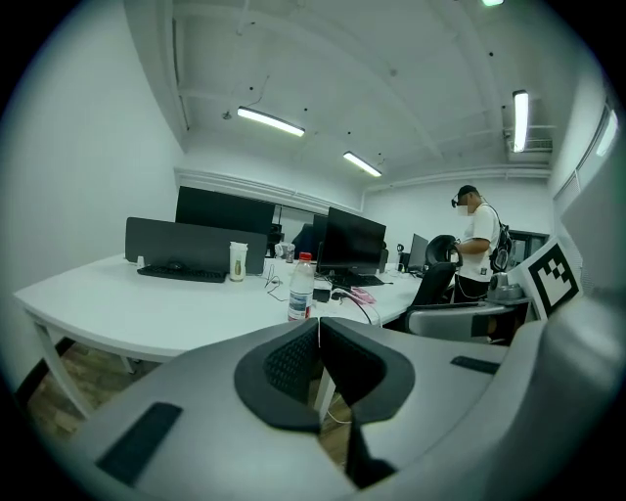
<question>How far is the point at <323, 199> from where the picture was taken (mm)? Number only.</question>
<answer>3816</answer>
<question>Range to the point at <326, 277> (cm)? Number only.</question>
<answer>104.0</answer>
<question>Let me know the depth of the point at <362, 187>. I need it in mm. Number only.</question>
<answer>4577</answer>
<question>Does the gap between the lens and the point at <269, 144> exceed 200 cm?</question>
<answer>yes</answer>
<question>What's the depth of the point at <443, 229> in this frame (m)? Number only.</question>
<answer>2.657</answer>
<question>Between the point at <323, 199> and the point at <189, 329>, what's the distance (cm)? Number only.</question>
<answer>388.0</answer>
